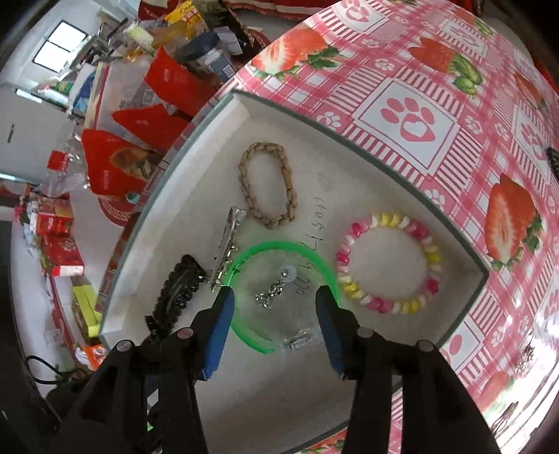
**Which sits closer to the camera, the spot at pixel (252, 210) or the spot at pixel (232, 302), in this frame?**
Weighing the spot at pixel (252, 210) against the spot at pixel (232, 302) for camera distance, the nearer is the spot at pixel (232, 302).

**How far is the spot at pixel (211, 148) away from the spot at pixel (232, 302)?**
Going straight from the spot at pixel (211, 148) to the spot at pixel (232, 302) covers 5 inches.

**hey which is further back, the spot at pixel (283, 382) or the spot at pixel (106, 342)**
Of the two, the spot at pixel (283, 382) and the spot at pixel (106, 342), the farther is the spot at pixel (106, 342).

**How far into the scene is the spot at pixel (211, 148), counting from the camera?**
The estimated depth of the spot at pixel (211, 148) from the camera is 6 inches.

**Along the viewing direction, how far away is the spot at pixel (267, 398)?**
The scene depth at the spot at pixel (267, 398) is 5 inches.

